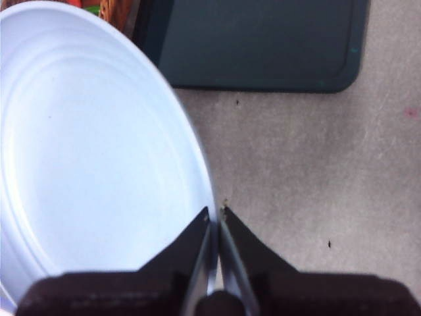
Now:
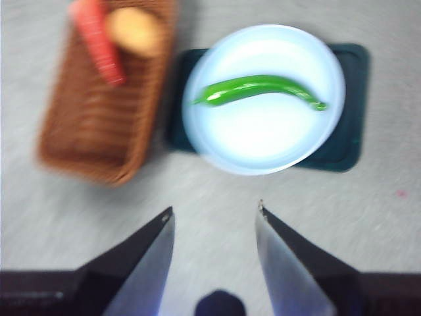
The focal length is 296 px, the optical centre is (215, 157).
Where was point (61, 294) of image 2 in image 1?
on the gripper
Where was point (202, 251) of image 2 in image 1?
hidden
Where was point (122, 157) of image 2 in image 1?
hidden
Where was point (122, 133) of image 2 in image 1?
hidden
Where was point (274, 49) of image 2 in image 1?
out of view
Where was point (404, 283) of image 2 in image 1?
on the gripper
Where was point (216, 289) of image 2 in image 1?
hidden
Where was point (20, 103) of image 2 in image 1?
out of view
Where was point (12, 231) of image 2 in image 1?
out of view
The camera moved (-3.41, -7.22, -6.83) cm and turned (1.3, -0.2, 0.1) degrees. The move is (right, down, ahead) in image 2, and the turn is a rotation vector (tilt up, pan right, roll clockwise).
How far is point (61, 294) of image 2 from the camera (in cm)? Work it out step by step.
Same point in image 1: it moves with the camera, so can't triangulate
Estimated depth: about 5.3 cm
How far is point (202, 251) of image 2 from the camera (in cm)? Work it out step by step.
Same point in image 1: hidden, so can't triangulate
Estimated depth: about 39.3 cm
